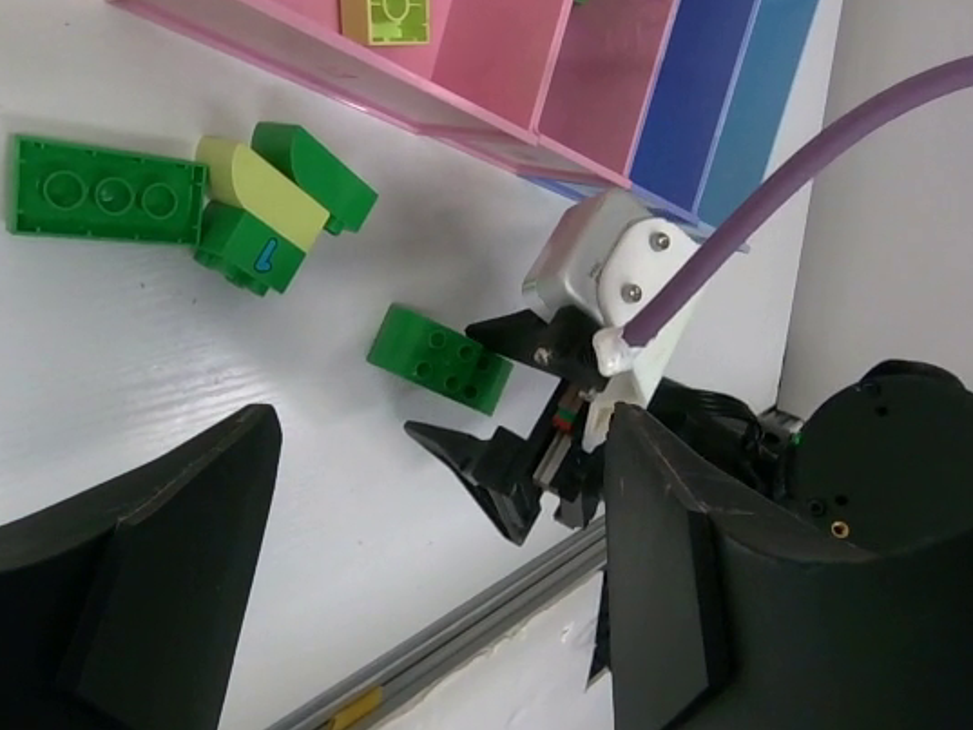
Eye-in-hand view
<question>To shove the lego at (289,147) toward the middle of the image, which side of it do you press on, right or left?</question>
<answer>Left</answer>
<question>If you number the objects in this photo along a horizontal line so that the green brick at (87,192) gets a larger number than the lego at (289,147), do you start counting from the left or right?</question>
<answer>Right</answer>
